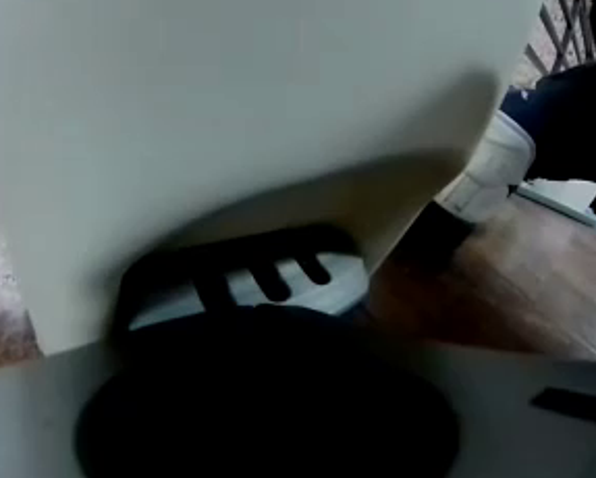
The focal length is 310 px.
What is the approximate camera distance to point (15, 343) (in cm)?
9.5

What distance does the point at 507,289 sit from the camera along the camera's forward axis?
0.256 m

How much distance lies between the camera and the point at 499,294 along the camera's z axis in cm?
24.9

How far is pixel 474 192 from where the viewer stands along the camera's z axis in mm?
229

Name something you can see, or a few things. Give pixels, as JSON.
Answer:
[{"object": "black slotted pedal", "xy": [244, 281]}]

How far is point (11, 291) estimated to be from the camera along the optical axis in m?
0.106
